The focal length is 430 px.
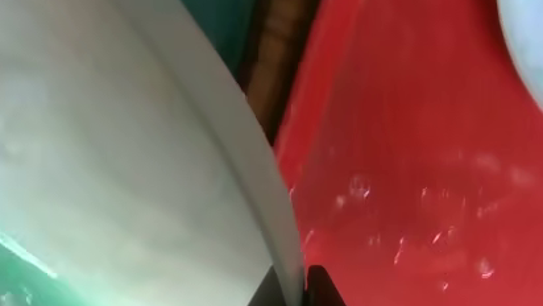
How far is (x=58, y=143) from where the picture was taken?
111mm

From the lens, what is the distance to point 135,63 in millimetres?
88

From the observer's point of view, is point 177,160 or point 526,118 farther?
point 526,118

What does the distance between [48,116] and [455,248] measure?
186mm

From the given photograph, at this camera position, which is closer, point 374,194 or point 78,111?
point 78,111

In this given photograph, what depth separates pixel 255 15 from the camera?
21.5 cm

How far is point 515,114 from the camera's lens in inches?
7.68

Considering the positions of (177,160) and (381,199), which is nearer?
(177,160)

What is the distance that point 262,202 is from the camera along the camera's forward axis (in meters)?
0.086

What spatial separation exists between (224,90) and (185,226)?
0.138ft

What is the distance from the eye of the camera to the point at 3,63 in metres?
0.105

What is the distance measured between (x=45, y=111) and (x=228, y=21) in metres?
0.127

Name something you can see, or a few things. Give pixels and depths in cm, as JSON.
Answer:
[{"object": "tray floor", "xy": [446, 210], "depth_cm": 20.8}]

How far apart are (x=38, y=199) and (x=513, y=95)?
0.197 metres

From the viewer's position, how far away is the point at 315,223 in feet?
0.735

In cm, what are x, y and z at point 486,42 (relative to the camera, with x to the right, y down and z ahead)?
(10.2, -5.2, 19.4)

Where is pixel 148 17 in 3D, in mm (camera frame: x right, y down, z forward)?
(-22, -25, 78)

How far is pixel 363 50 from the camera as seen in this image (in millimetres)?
208
